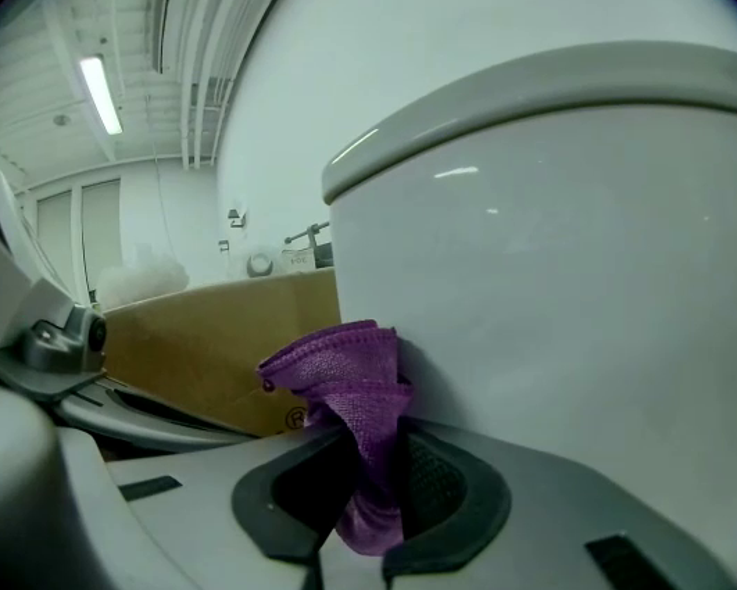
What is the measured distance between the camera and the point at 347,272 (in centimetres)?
13.0

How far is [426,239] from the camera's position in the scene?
87 mm

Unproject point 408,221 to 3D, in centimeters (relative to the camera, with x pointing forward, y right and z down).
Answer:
(9.2, 1.8, -3.4)

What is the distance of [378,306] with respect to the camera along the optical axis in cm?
11.6

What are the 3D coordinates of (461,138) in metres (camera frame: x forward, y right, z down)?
(0.066, 0.034, -0.061)

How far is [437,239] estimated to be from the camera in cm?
8.3

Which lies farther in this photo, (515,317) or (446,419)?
(446,419)

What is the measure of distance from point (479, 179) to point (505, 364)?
70mm

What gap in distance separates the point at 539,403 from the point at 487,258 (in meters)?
0.060

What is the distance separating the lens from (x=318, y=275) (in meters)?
0.259

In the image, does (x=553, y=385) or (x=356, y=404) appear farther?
(x=356, y=404)

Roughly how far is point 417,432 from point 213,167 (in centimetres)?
416.9

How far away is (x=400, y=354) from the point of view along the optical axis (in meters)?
0.115

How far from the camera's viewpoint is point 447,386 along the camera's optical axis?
0.297ft

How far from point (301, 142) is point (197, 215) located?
10.707 feet

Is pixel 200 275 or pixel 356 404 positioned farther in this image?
pixel 200 275

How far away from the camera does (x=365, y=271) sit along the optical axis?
0.119m

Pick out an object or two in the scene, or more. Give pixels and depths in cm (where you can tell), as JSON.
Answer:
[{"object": "white toilet", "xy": [603, 268]}, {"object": "purple cloth", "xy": [349, 381], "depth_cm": 9.2}]
